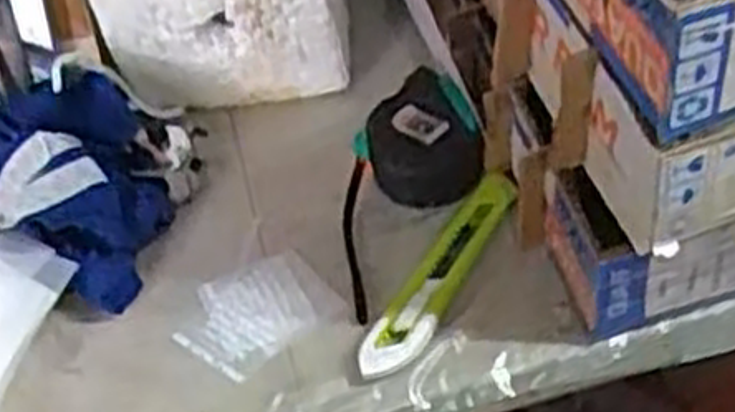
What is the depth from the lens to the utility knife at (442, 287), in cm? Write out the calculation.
Edges: (510, 179), (364, 381)
Real size across the view ≈ 14.6 cm
Apparent size = √((510 - 364)² + (381 - 179)²) = 249 px
Focal length ≈ 1170 px
Depth = focal length × real size / apparent size = 1170 × 14.6 / 249 = 68.6 cm
